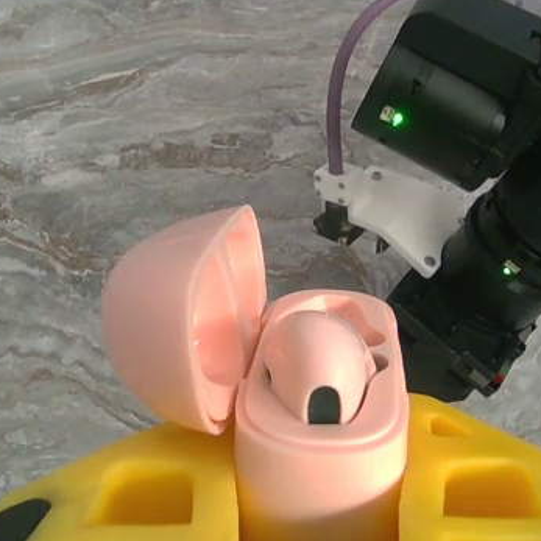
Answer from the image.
With the camera looking straight north, which compass direction, east or west, leads from the earbud at (320, 362) toward the lid?

west

A cursor meant for the lid was placed on the earbud at (320, 362) by mistake. Which direction, as seen in this photo, corrects it: left or right?

left

